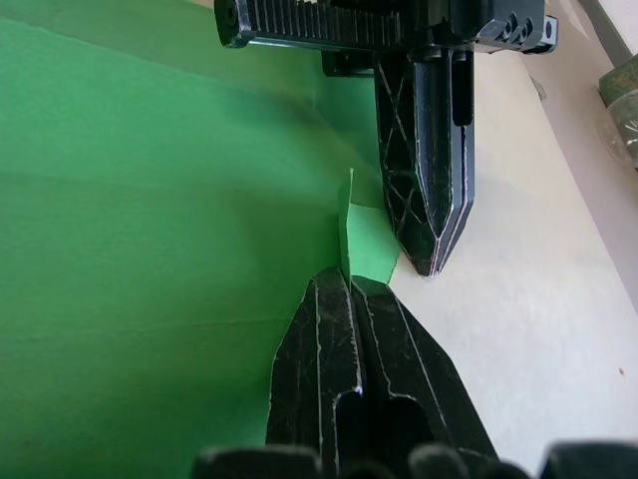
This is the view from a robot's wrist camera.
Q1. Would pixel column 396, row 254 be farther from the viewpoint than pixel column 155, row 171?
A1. yes

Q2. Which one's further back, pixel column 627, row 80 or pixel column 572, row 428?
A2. Looks like pixel column 627, row 80.

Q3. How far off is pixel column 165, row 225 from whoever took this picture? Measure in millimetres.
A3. 95 mm or so.

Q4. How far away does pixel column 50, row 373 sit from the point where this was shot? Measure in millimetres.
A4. 72 mm, roughly.

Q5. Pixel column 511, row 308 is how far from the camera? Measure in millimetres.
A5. It's about 147 mm away.

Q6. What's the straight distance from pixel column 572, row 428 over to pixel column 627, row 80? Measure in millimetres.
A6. It comes to 315 mm.

